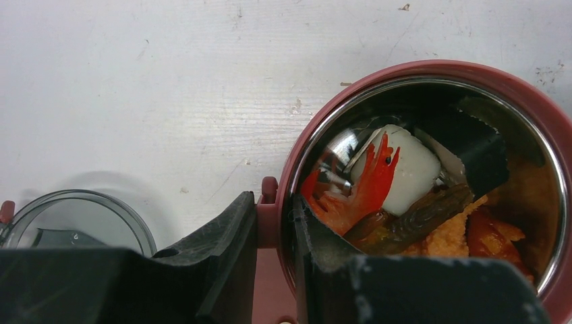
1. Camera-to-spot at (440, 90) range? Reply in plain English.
Close to 14.8 centimeters.
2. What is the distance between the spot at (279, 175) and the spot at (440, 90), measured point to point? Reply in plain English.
I'd say 17.5 centimeters.
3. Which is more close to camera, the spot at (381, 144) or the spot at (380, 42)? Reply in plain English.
The spot at (381, 144) is the nearer one.
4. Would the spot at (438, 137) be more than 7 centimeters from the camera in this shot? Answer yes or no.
yes
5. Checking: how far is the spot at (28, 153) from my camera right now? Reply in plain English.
Around 30.0 centimeters.
